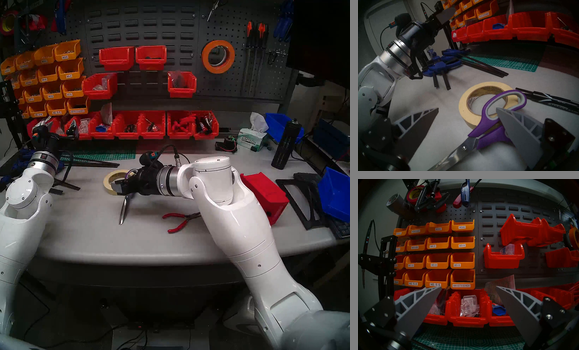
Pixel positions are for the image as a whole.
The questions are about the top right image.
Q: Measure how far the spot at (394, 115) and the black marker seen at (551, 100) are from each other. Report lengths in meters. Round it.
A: 0.43 m
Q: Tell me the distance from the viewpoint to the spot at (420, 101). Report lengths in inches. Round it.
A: 11 in
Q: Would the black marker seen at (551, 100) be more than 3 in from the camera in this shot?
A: yes
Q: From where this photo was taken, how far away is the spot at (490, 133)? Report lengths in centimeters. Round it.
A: 11 cm
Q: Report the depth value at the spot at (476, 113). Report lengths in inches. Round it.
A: 7 in
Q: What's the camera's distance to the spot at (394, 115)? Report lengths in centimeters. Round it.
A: 26 cm
